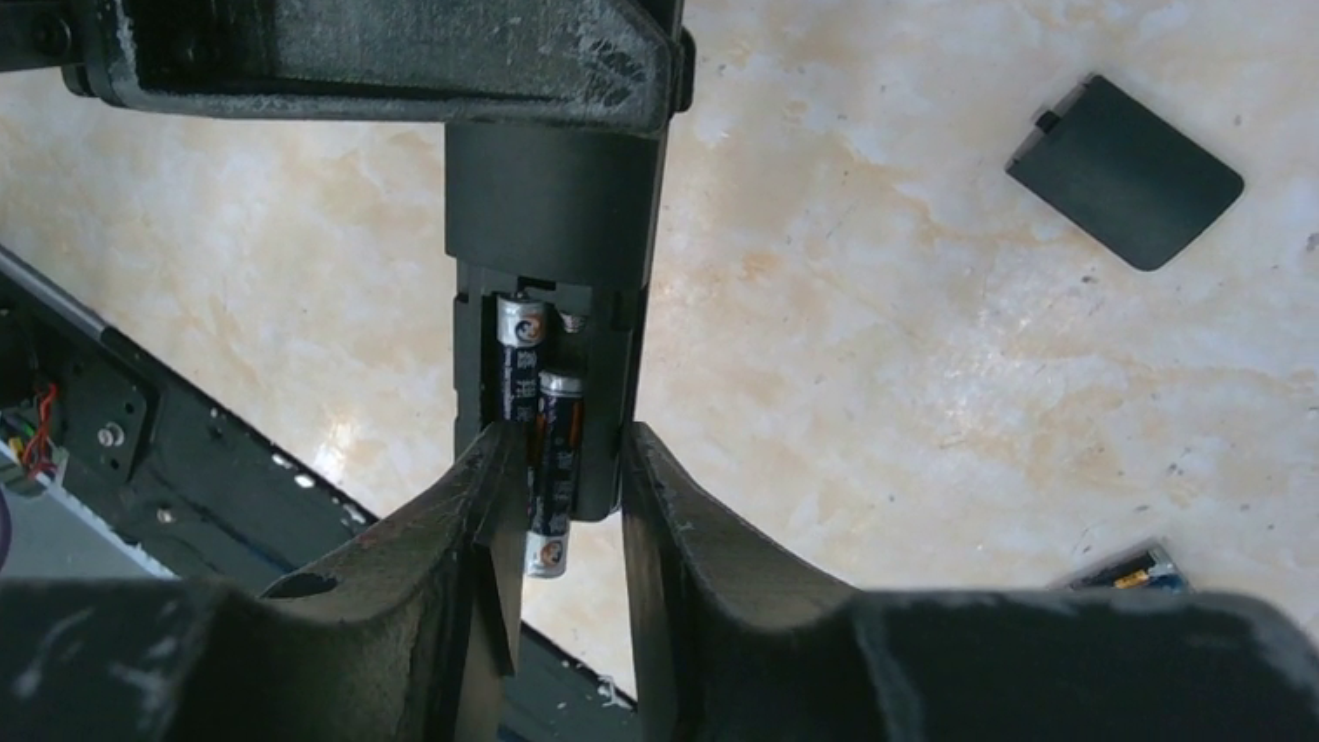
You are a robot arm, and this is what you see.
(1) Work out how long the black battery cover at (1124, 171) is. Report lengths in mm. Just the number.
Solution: 62
